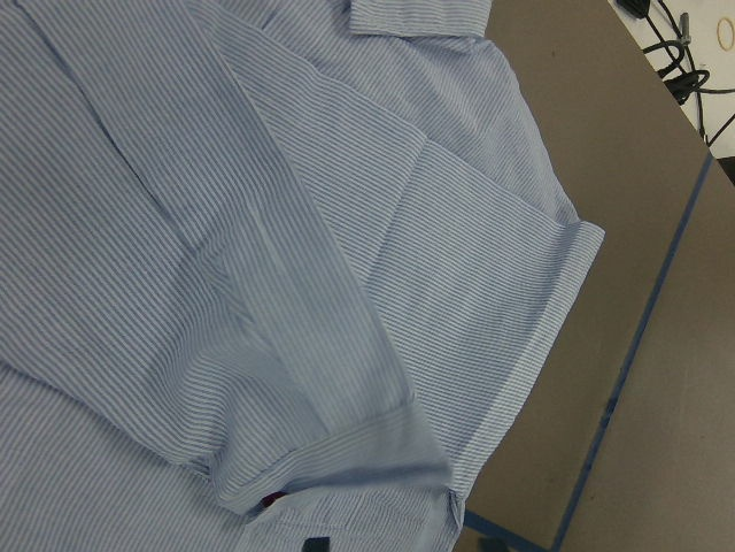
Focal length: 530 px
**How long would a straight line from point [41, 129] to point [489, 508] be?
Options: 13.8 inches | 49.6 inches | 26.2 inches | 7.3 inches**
13.8 inches

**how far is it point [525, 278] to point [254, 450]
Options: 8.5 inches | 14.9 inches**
8.5 inches

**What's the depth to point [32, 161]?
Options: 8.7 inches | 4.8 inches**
8.7 inches

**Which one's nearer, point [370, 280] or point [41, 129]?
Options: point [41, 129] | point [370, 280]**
point [41, 129]

